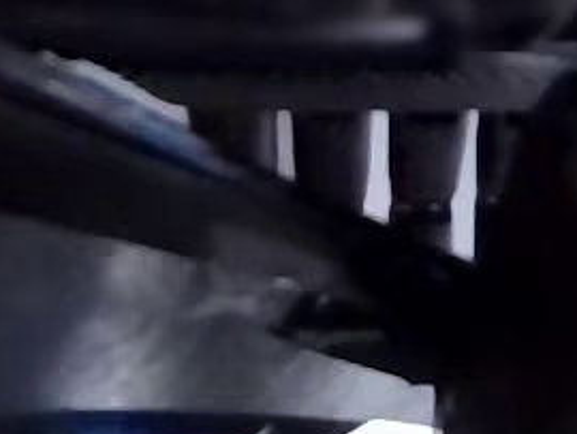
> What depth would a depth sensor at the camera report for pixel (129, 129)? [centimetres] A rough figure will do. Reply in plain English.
Pixel (129, 129) is at a depth of 7 cm.
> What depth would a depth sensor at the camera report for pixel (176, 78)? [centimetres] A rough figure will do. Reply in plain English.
Pixel (176, 78) is at a depth of 7 cm.
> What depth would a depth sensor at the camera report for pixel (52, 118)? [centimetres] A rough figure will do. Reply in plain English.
Pixel (52, 118) is at a depth of 7 cm.
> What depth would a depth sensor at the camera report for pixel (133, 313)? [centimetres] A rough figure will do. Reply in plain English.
Pixel (133, 313) is at a depth of 9 cm.
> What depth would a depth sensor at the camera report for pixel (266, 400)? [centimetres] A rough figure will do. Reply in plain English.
Pixel (266, 400) is at a depth of 11 cm.
